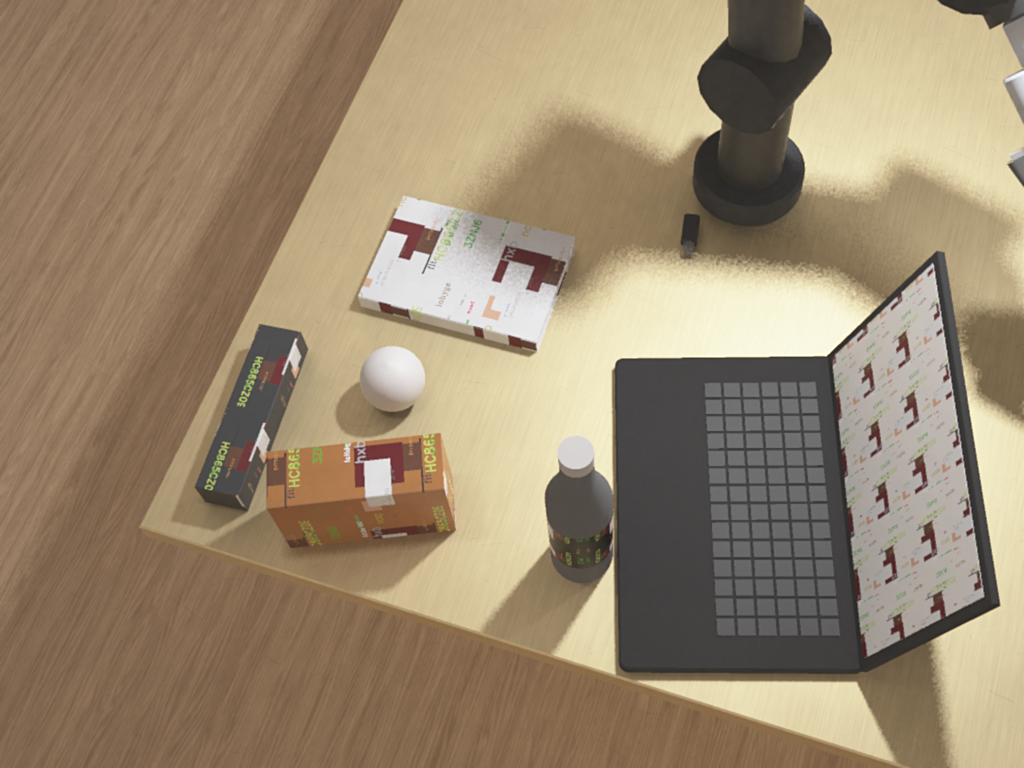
Q1. Determine the physical width of the ball seen at (392,378). In cm, please.
A1. Around 6 centimeters

Q2. Determine the physical width of the box seen at (252,418). In cm, please.
A2. Around 6 centimeters

Q3. Guess the length of the box seen at (252,418). In cm, please.
A3. Around 20 centimeters

